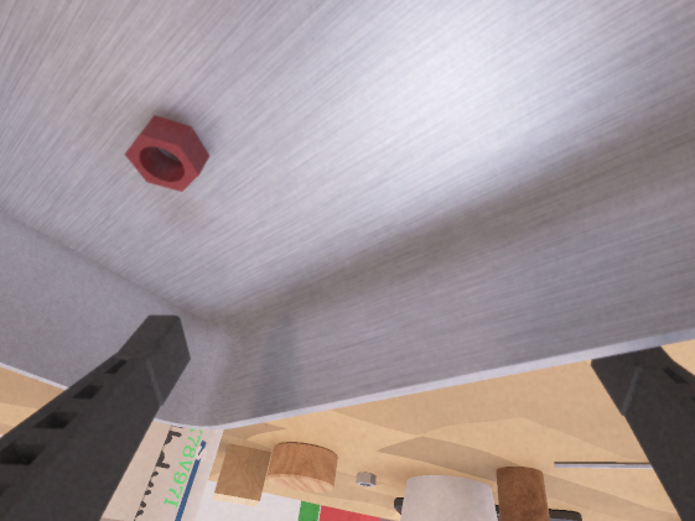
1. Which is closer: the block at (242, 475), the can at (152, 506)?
The can.
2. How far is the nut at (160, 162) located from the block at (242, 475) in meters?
Approx. 0.257 meters.
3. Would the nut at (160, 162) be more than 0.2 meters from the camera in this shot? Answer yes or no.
No.
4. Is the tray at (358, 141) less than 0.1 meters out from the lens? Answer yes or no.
Yes.
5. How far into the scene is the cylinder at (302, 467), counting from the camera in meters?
Approx. 0.262 meters.
